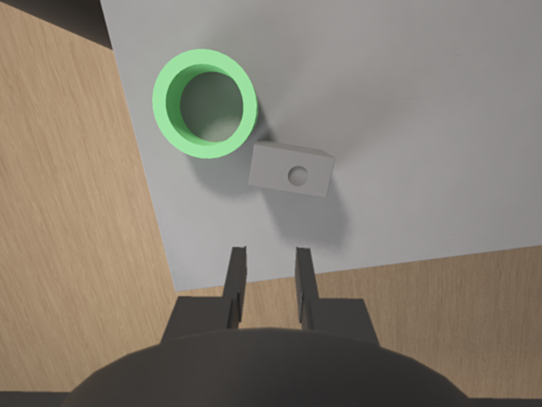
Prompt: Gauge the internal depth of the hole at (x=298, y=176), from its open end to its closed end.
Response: 0.3 cm

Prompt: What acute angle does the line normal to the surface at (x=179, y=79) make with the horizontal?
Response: 0 degrees

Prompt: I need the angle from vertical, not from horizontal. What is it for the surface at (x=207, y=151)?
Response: 90 degrees

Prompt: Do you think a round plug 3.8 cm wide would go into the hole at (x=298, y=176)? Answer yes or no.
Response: No

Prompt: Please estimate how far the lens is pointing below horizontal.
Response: 74 degrees

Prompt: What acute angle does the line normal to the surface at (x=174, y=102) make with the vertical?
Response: 90 degrees

